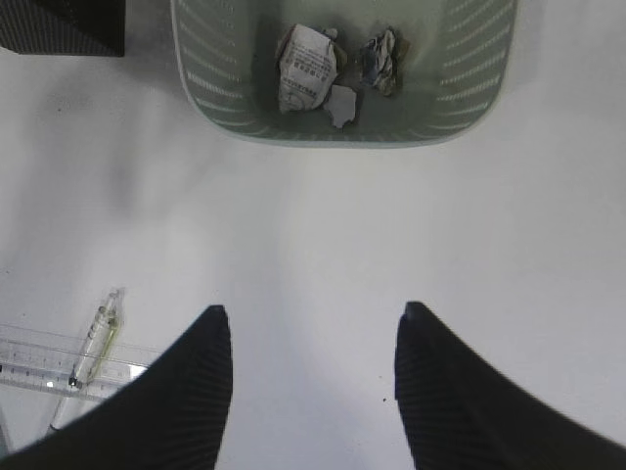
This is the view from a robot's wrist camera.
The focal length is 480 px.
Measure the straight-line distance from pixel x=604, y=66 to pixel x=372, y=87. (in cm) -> 14.4
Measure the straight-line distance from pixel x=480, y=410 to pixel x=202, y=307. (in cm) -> 26.4
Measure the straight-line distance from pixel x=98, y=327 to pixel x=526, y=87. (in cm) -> 31.1
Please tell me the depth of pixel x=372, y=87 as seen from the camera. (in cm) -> 29.8
